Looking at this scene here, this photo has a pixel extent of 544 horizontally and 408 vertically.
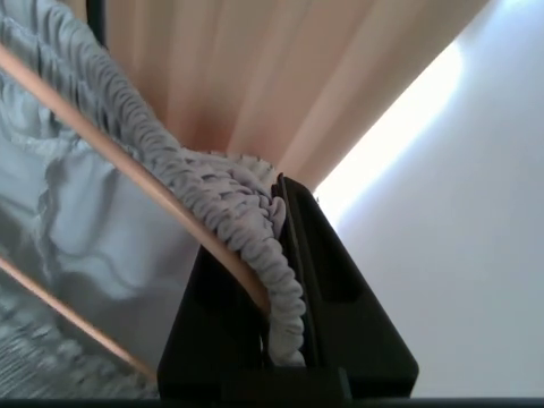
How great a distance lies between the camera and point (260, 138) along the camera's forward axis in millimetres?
1104

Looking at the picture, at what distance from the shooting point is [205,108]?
92.9 centimetres

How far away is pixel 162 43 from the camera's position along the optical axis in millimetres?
714

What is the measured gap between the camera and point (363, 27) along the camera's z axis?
2.643 ft
